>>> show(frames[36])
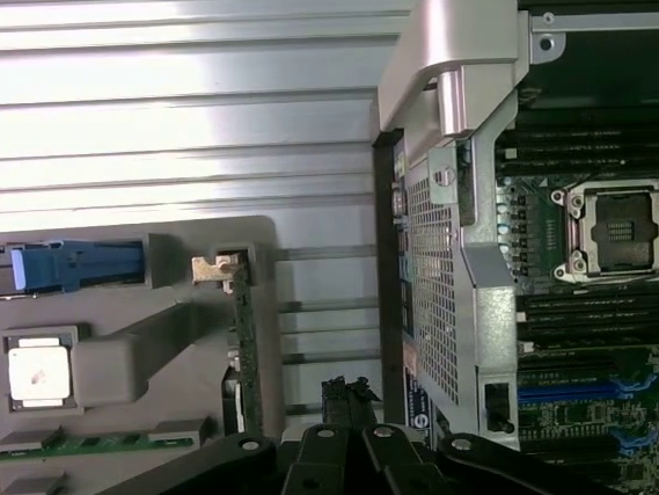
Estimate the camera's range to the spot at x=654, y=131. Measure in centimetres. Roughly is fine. roughly 33 centimetres
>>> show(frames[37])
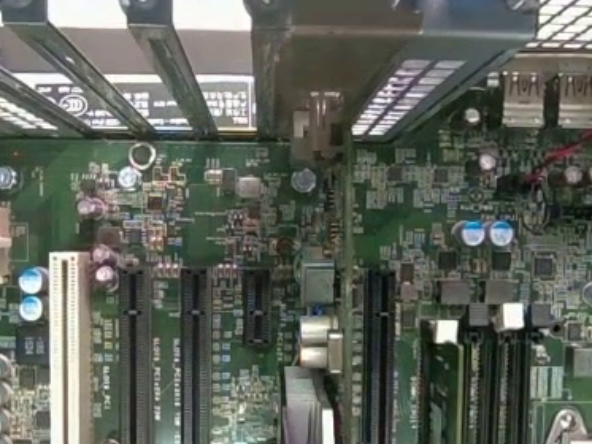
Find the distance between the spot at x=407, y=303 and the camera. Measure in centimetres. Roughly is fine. roughly 21 centimetres
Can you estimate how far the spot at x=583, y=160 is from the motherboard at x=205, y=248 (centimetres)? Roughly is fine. roughly 13 centimetres
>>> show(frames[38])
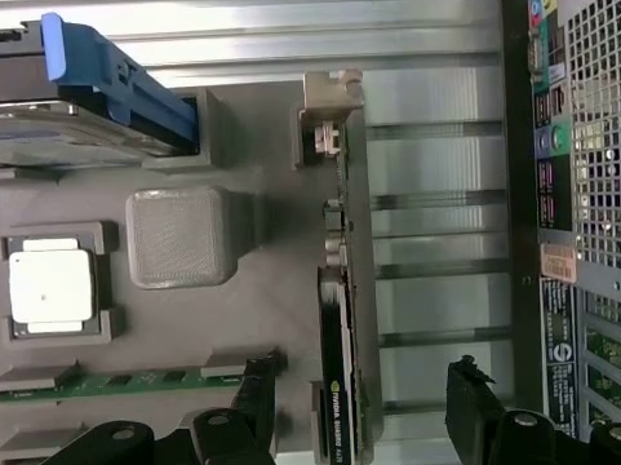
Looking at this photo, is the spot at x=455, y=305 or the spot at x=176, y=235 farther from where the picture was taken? the spot at x=455, y=305
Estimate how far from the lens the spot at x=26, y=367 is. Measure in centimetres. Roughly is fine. roughly 29 centimetres
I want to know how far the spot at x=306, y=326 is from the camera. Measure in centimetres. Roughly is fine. roughly 29 centimetres
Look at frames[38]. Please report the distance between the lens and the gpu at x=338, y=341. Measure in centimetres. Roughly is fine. roughly 21 centimetres
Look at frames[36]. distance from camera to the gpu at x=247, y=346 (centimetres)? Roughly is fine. roughly 28 centimetres
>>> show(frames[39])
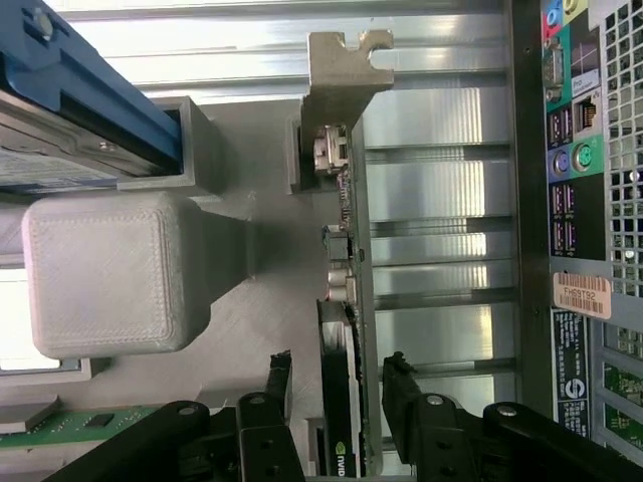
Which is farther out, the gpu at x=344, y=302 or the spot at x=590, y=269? the spot at x=590, y=269
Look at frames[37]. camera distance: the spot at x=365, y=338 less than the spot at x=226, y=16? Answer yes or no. no
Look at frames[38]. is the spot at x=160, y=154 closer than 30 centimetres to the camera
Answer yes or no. yes
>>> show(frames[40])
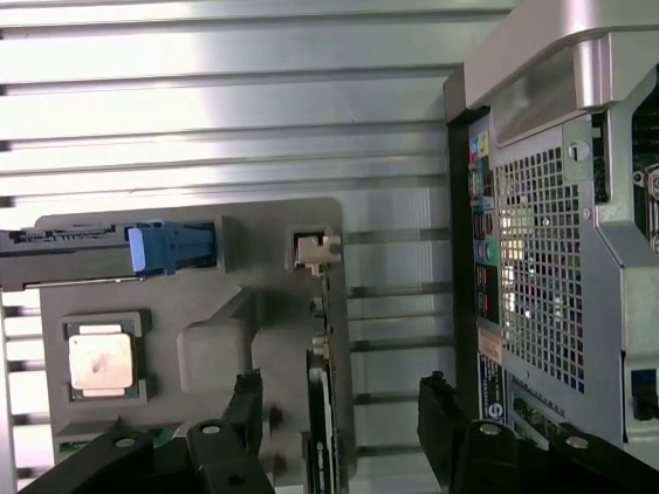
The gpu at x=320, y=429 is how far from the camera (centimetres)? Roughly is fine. roughly 26 centimetres
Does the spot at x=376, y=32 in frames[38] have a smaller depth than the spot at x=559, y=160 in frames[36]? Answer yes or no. yes
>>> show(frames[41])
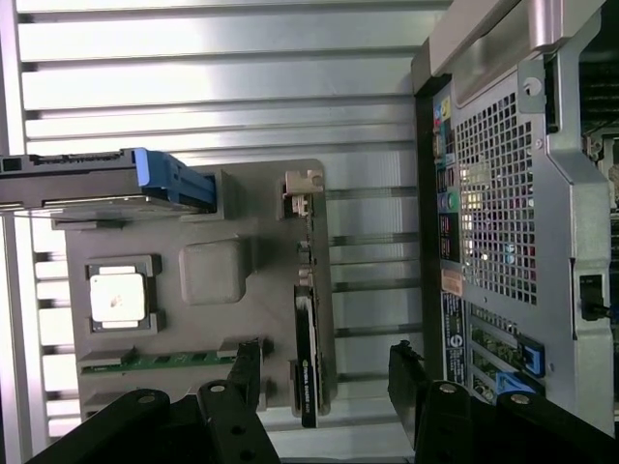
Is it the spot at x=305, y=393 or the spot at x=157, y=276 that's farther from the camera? the spot at x=157, y=276
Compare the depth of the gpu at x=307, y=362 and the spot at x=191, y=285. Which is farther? the gpu at x=307, y=362
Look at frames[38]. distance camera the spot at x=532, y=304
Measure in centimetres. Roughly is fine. roughly 27 centimetres
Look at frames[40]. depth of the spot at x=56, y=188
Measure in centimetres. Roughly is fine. roughly 33 centimetres
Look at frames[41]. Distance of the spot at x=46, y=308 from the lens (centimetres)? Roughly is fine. roughly 33 centimetres
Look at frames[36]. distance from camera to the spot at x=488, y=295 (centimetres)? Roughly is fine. roughly 18 centimetres
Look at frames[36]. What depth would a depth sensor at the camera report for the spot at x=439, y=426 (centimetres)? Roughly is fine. roughly 32 centimetres
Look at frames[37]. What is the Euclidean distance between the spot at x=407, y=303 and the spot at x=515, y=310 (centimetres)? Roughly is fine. roughly 3 centimetres
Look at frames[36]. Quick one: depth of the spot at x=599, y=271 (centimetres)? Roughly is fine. roughly 33 centimetres
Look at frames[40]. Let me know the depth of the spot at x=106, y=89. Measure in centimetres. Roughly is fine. roughly 33 centimetres
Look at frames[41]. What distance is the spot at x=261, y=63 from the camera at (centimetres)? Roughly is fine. roughly 32 centimetres
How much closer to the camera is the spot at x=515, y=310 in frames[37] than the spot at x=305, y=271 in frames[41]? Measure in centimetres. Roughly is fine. 5 centimetres
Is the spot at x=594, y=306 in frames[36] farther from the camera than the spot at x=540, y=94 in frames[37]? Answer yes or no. yes
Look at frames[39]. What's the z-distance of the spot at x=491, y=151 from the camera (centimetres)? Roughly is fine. roughly 22 centimetres
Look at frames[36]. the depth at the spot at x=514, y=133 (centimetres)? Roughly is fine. roughly 32 centimetres
